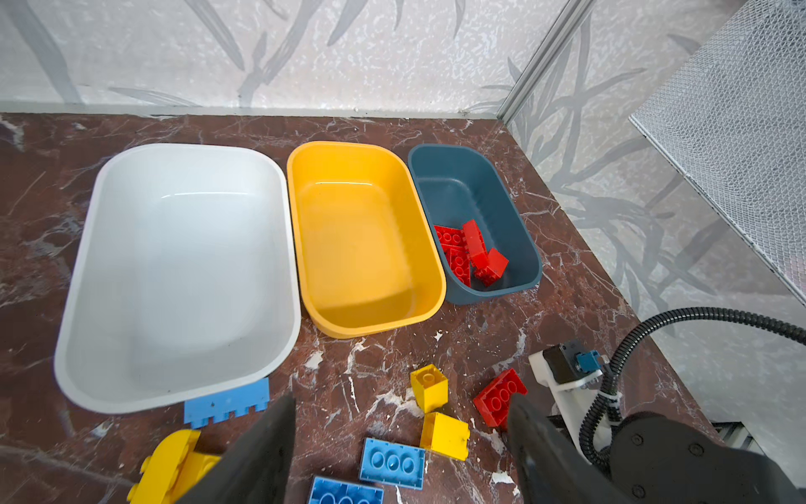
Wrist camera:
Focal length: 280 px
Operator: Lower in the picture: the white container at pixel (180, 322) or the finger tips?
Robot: The finger tips are lower in the picture.
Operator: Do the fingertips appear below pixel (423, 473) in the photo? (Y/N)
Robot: N.
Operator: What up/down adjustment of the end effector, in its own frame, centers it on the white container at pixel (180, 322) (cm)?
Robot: Shift 10.0cm down.
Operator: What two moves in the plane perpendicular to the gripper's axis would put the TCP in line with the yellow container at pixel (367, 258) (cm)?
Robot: You'd move 4.2cm left and 9.5cm down.
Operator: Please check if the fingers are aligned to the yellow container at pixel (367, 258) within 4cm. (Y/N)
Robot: N
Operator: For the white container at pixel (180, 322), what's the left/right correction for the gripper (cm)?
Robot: Approximately 22.0cm left.
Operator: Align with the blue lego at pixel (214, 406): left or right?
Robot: Left, as far as I can tell.
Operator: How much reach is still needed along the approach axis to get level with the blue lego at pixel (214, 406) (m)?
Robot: 0.099m more.
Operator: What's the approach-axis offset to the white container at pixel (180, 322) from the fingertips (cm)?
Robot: The white container at pixel (180, 322) is 16.5cm ahead.
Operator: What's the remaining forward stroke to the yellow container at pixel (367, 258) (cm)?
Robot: About 28.2cm, forward only.
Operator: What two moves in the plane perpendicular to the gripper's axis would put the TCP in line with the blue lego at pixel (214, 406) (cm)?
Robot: Move the gripper 15.6cm left and 13.0cm down.
